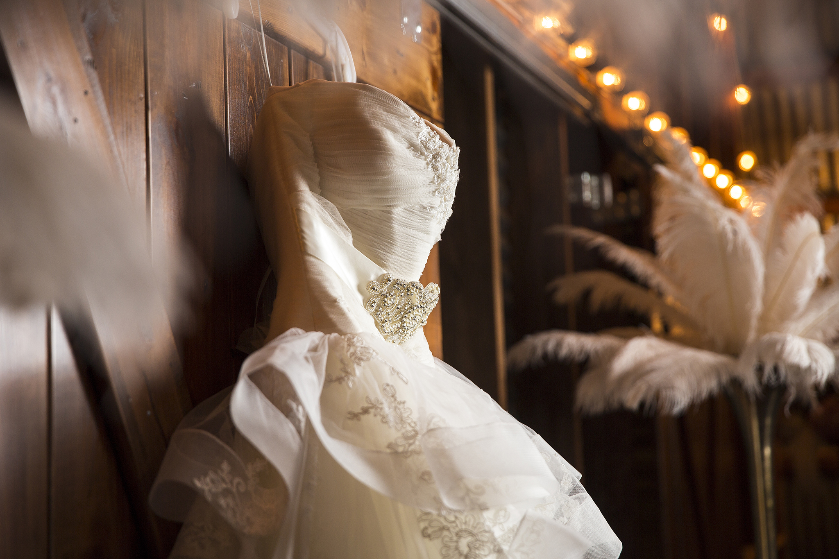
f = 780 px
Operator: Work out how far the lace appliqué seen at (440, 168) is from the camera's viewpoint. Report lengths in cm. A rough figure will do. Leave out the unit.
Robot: 93
